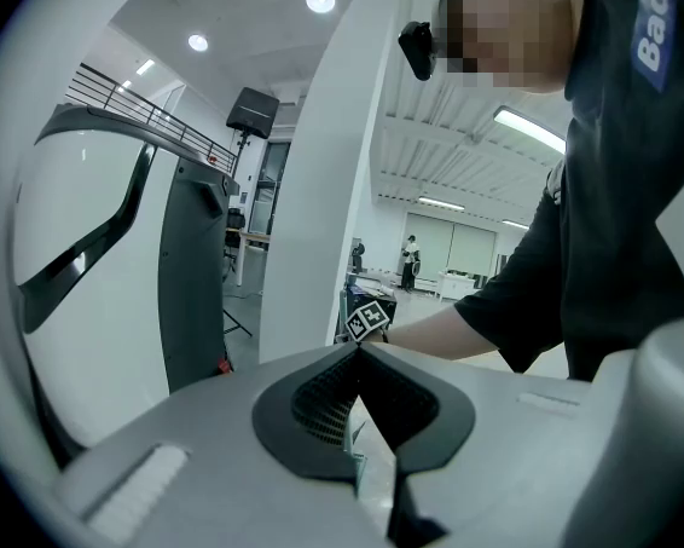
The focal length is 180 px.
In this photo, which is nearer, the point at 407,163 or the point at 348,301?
the point at 348,301

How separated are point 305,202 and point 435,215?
5.46m

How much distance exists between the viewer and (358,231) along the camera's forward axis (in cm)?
569.1

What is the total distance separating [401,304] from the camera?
398.5cm

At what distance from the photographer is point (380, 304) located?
1.10 m

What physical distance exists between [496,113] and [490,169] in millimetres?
1771

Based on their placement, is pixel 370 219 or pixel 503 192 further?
pixel 370 219

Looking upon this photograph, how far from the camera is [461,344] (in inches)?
12.87

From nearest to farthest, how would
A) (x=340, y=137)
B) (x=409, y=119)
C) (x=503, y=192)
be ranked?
(x=340, y=137) → (x=409, y=119) → (x=503, y=192)

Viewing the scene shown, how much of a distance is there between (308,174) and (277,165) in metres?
7.36

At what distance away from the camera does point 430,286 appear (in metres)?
5.21

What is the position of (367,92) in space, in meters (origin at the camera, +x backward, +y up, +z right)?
(-0.433, 0.603, 0.076)

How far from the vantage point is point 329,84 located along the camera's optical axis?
451 mm

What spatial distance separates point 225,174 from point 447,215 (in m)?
5.65

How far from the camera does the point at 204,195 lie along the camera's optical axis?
468mm

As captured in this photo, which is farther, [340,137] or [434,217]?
[434,217]

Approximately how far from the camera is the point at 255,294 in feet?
7.70

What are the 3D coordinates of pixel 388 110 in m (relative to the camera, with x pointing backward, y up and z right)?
(-1.676, 1.997, 0.545)

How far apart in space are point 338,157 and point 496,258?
20.290 feet

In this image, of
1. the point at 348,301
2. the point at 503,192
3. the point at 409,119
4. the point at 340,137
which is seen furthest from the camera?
the point at 503,192

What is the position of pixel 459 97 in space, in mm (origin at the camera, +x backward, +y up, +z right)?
(-1124, 1786, 1187)

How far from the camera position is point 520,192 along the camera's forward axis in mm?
2447

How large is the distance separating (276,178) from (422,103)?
20.773 ft
